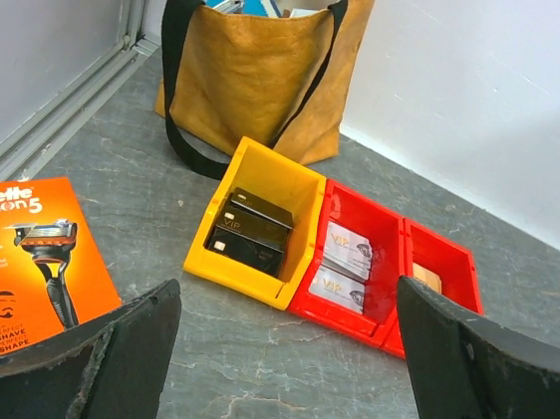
The real width of the yellow bin at (259, 169) is roughly 119 millimeters.
From the lens, the yellow bin at (259, 169) is about 499 millimeters away.
